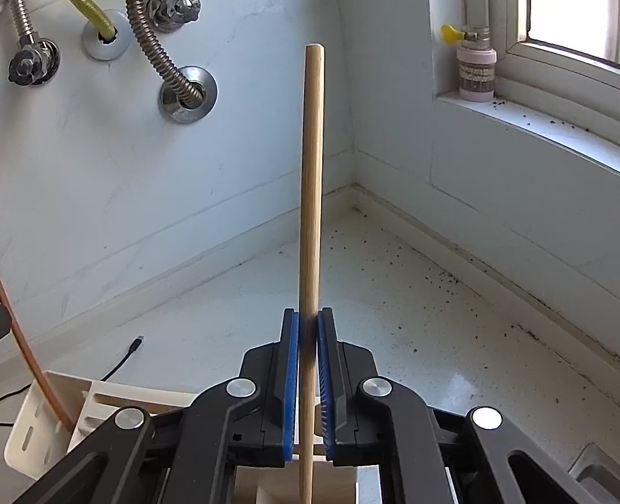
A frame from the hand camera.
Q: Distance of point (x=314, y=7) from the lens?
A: 357 millimeters.
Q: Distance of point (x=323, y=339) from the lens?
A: 105 millimeters.
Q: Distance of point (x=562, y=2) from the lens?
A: 226 millimeters.
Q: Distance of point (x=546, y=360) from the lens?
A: 310 millimeters.
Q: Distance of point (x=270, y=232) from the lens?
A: 500 millimeters.
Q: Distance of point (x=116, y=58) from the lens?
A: 277 millimeters.
